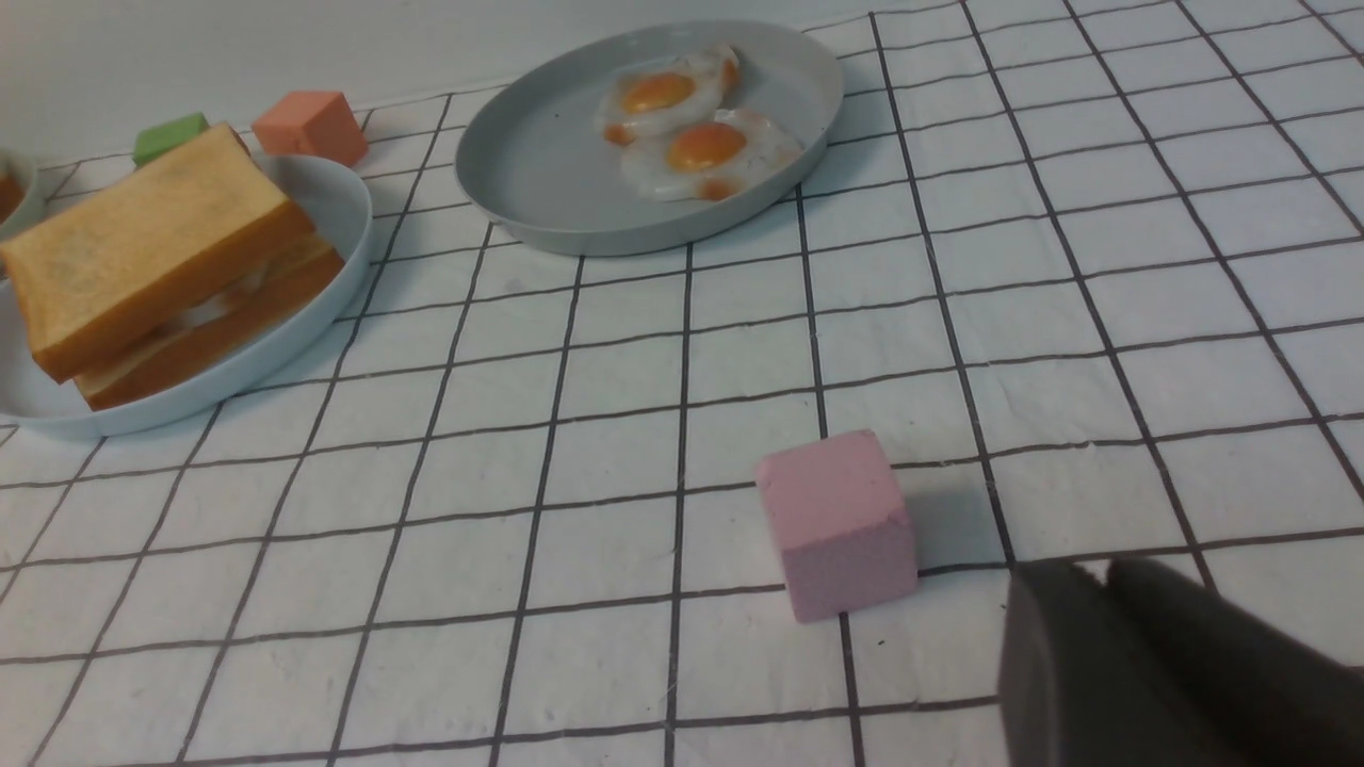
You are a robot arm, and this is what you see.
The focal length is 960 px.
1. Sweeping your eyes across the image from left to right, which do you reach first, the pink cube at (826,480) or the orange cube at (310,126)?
the orange cube
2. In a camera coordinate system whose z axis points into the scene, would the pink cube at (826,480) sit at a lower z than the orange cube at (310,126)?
yes
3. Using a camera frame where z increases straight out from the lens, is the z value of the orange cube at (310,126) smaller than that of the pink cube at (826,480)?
no
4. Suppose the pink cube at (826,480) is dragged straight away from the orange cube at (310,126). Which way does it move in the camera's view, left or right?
right
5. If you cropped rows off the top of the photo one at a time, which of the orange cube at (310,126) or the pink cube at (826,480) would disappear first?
the orange cube
